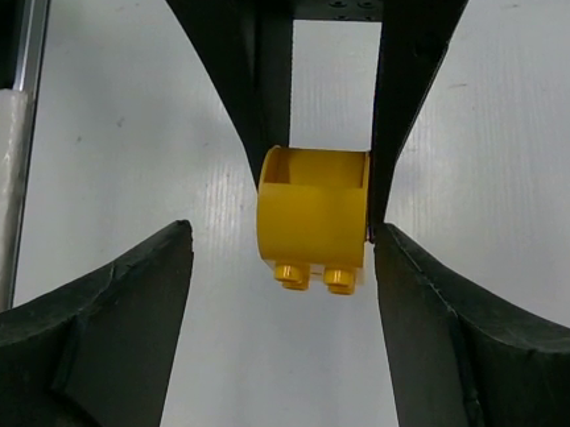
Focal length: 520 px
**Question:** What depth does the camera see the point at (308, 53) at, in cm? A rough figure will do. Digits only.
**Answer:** 45

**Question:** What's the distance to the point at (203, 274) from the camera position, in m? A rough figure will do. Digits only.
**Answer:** 0.43

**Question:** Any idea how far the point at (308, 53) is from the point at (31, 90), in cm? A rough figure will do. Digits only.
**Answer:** 26

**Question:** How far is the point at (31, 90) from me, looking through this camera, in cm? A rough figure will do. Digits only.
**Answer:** 48

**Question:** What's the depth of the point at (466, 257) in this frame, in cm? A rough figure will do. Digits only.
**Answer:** 40

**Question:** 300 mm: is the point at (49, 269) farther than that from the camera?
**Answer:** yes

